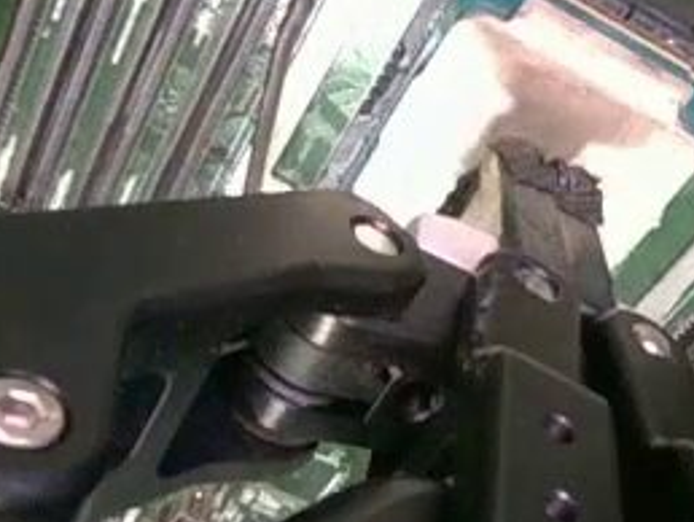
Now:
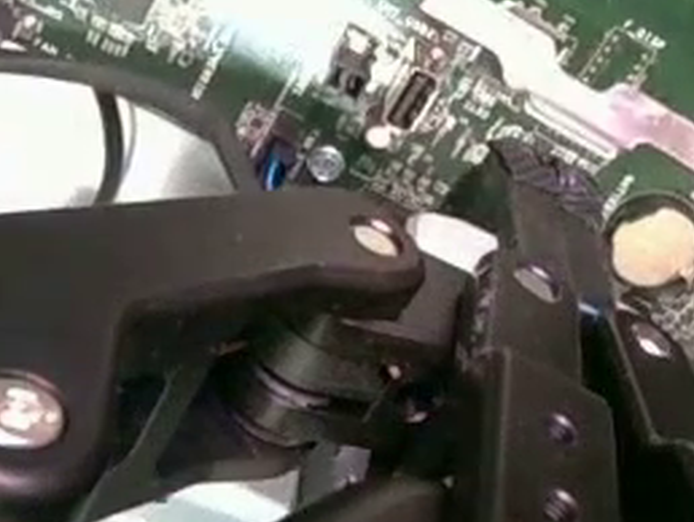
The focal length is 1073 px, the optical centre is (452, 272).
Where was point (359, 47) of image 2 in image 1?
hidden
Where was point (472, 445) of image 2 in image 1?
on the gripper
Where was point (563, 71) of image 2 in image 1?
hidden
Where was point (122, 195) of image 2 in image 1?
out of view
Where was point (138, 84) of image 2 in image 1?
out of view
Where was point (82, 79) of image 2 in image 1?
out of view
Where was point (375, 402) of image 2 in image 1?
on the gripper
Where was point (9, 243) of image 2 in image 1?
on the gripper
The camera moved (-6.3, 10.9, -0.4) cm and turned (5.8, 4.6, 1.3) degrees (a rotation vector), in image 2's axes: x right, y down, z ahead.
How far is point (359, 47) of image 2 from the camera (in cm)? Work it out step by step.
Same point in image 1: hidden, so can't triangulate
Estimated depth ≈ 21.6 cm
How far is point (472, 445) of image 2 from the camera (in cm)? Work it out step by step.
Same point in image 1: it moves with the camera, so can't triangulate
Estimated depth ≈ 8.7 cm
